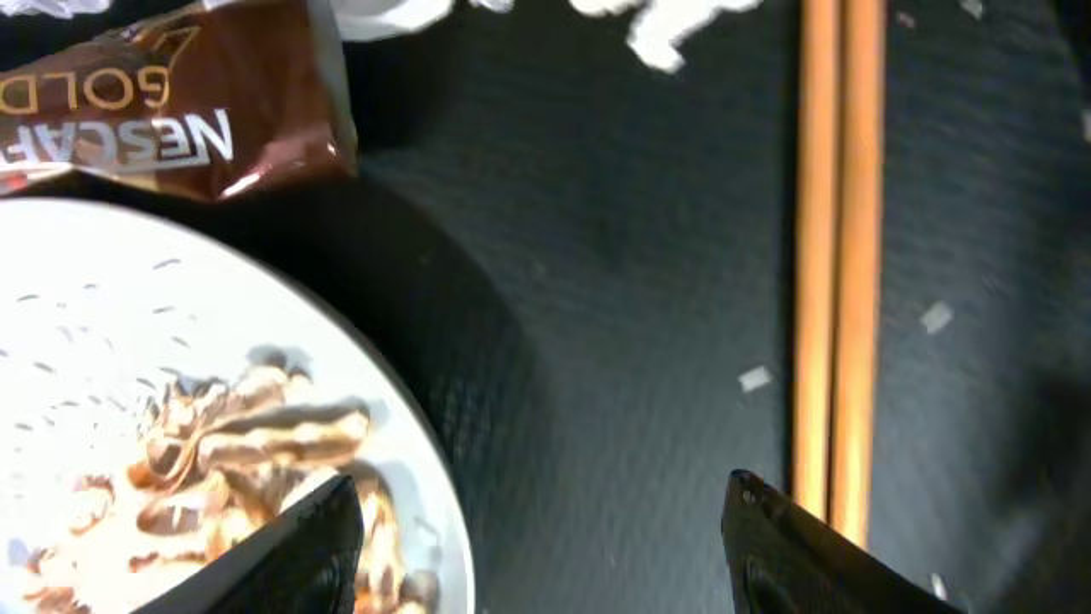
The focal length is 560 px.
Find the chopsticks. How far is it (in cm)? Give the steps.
Position in the image: (839, 256)
Endpoints: (795, 272), (880, 274)
Size in the image = sqrt((880 - 795)^2 + (274 - 272)^2) = 85 px
Physical size: about 1.9 cm
Distance from the camera = focal length * physical size / size in the image = 560 * 1.9 / 85 = 12.5 cm
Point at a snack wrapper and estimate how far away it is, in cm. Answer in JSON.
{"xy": [154, 127], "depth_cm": 11.3}
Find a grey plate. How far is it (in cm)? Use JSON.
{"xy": [103, 341], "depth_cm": 15.4}
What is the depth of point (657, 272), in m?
0.135
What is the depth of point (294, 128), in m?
0.114
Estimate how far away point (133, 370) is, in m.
0.155
